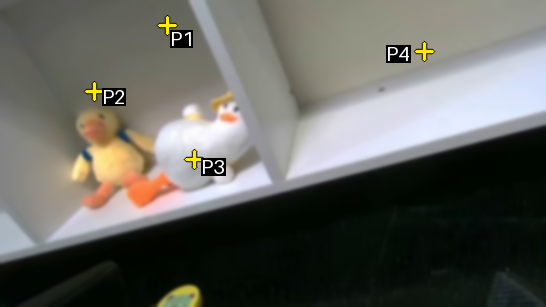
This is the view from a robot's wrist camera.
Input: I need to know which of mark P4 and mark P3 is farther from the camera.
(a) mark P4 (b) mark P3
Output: a
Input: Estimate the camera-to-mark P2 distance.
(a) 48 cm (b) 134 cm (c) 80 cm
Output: a
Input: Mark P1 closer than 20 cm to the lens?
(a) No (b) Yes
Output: a
